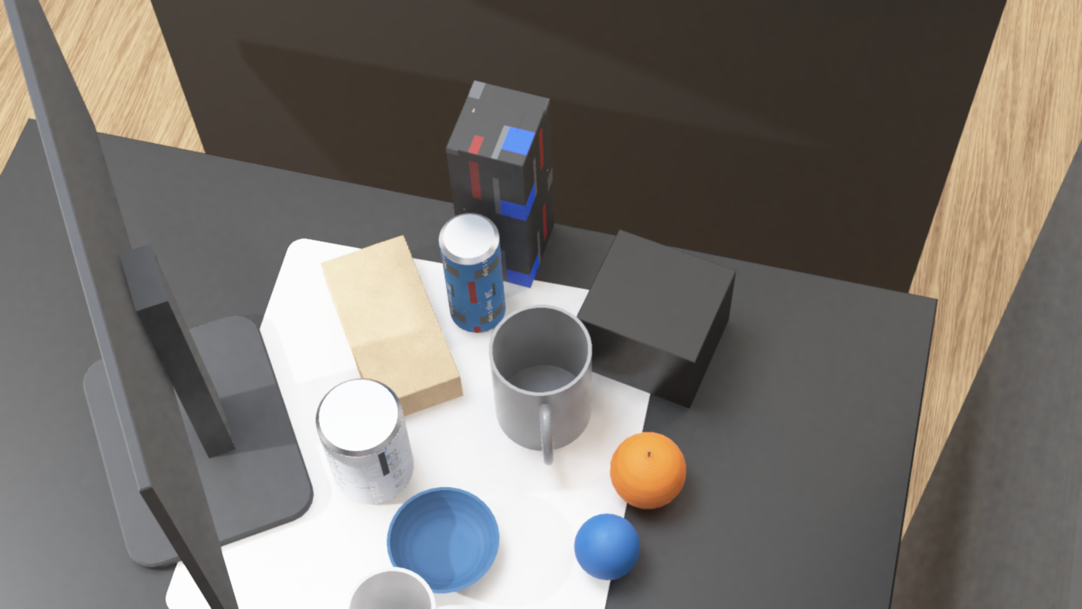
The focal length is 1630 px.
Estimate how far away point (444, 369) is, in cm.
147.1
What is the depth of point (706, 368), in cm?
149.6
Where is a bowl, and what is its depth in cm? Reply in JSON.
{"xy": [444, 538], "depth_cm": 142.9}
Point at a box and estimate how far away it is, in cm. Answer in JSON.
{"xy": [656, 317], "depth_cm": 143.2}
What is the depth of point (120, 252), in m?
1.300
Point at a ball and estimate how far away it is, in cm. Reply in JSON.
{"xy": [607, 546], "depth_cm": 136.7}
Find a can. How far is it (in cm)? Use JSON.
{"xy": [473, 272], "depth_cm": 143.2}
